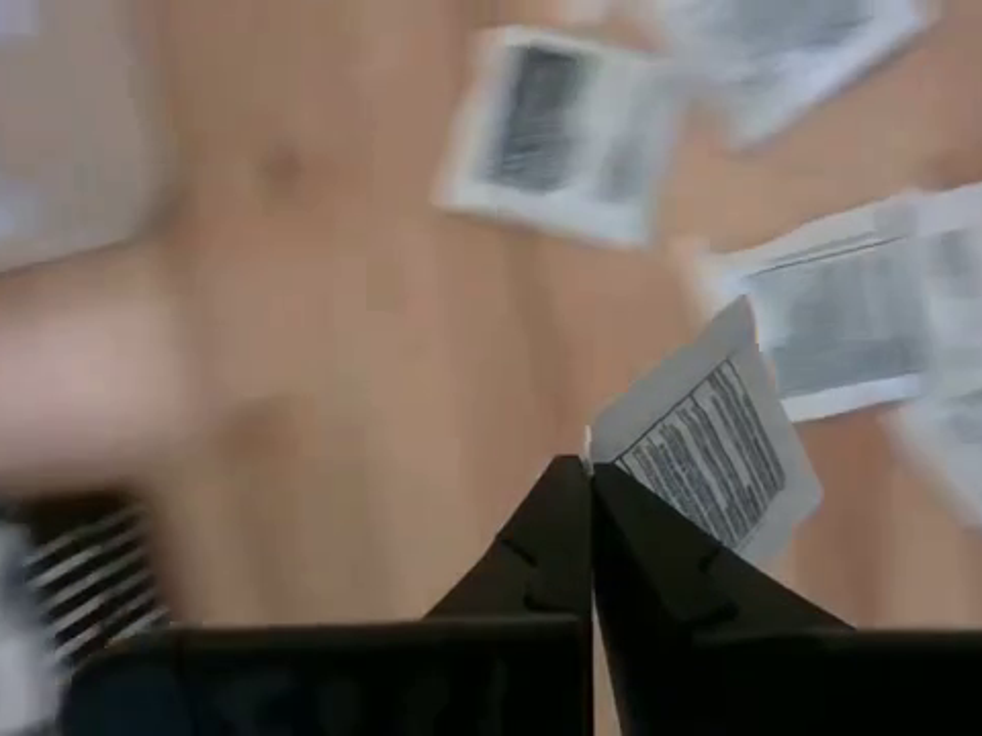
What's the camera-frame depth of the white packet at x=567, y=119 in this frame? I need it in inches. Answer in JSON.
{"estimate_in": 6.9}

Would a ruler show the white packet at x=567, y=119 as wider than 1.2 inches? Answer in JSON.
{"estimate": true}

